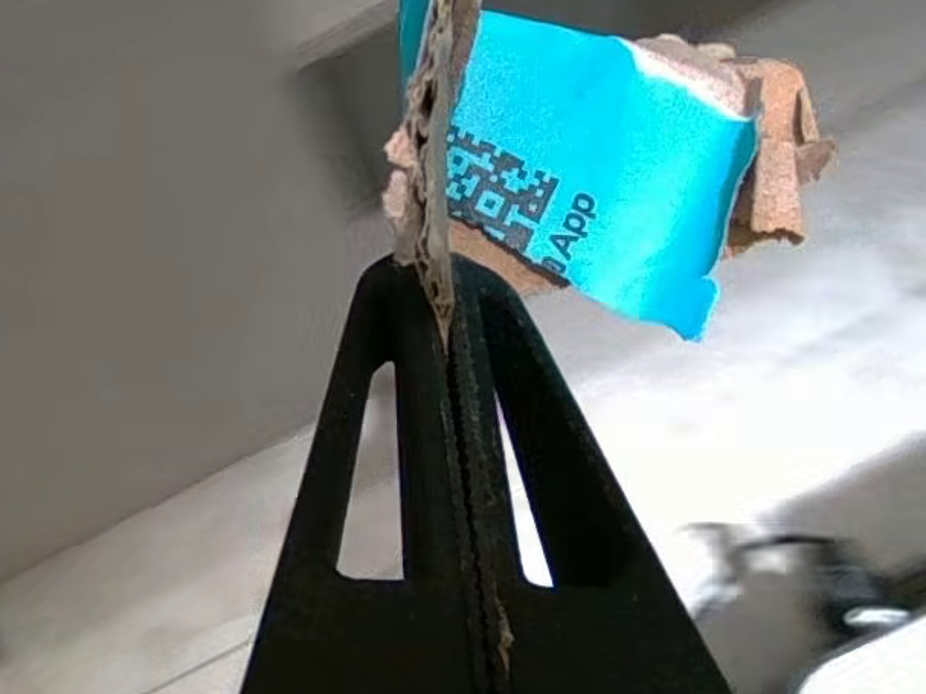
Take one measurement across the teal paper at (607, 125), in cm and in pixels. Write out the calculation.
True span ≈ 2.7 cm
Edge pixels: (565, 276), (630, 44)
Span in the image = √((630 − 565)² + (276 − 44)²) = 241 px
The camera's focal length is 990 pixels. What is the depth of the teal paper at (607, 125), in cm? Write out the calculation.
Distance = focal length × true span / span in the image = 990 × 2.7 / 241 = 11.1 cm
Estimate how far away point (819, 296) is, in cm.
75.7
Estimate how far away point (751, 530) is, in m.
0.712
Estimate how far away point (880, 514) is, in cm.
69.7
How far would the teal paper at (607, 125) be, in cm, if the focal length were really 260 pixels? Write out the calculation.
Distance = focal length × true span / span in the image = 260 × 2.7 / 241 = 2.9 cm
